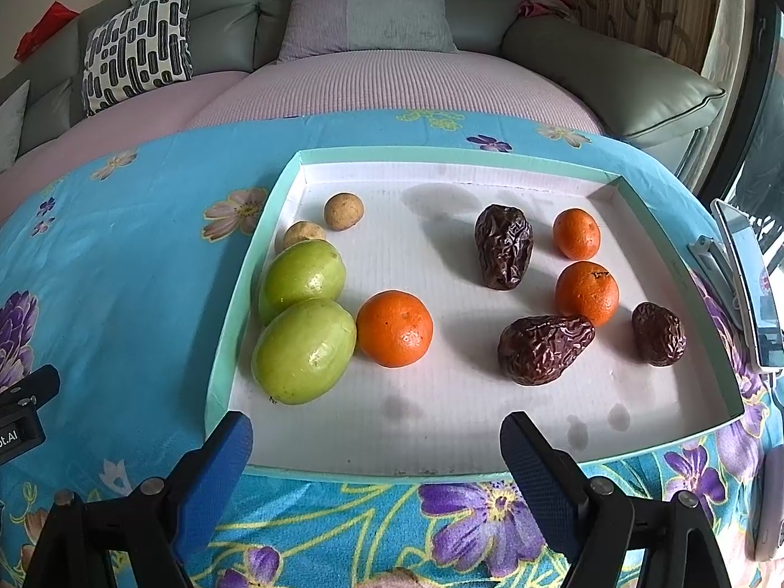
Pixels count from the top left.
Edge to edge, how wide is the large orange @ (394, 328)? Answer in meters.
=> 0.034 meters
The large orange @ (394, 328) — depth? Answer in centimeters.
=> 14.7 centimeters
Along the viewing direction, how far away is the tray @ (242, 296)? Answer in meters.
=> 0.168 meters
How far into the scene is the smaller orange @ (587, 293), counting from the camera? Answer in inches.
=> 6.1 inches
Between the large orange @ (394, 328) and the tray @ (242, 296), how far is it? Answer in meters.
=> 0.081 meters
